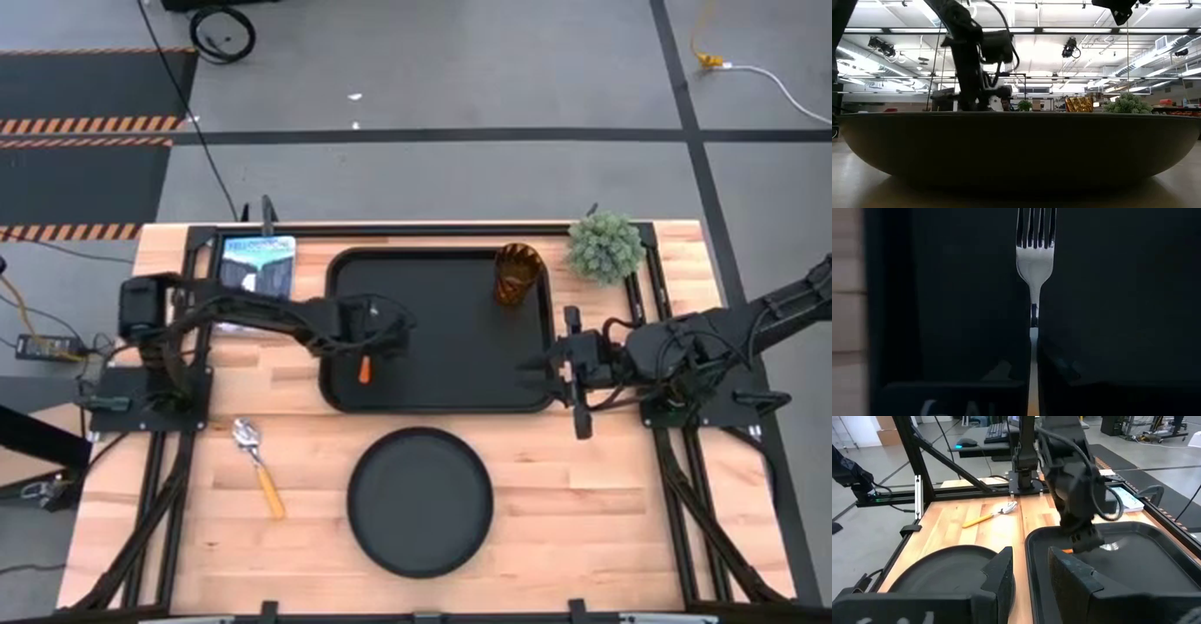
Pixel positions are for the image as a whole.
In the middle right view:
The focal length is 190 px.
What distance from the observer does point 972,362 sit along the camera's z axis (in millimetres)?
128

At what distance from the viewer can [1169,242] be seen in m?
0.153

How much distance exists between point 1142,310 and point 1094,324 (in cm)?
4.4

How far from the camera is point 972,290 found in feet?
0.437

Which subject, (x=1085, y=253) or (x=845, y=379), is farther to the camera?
(x=1085, y=253)

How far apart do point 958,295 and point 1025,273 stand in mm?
50

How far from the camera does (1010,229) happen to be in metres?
0.135

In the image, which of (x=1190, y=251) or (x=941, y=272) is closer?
(x=941, y=272)

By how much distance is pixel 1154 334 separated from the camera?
5.86 inches

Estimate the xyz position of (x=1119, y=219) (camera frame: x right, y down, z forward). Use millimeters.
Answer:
(80, -74, 145)

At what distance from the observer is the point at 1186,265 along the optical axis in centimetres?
15.5

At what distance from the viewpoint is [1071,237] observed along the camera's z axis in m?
0.139

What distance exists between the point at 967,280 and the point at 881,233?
0.064m

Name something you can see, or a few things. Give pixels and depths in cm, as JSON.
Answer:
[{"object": "fork", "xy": [1034, 260], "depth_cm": 12.0}]

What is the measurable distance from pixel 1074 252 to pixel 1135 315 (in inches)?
2.73

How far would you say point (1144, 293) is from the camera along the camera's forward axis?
149 mm

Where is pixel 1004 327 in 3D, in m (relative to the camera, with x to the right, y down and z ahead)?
(-0.009, 0.010, 0.133)
